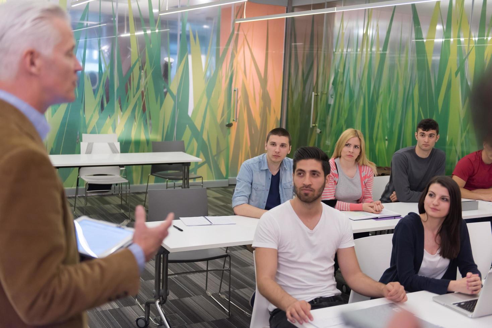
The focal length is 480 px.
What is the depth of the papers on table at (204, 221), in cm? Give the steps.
Endpoints: (182, 221), (232, 220)
Physical size: about 35.4 cm
Apparent size = sqrt((232 - 182)^2 + (221 - 220)^2) = 50 px
Distance from the camera = focal length * physical size / apparent size = 480 * 35.4 / 50 = 339.8 cm
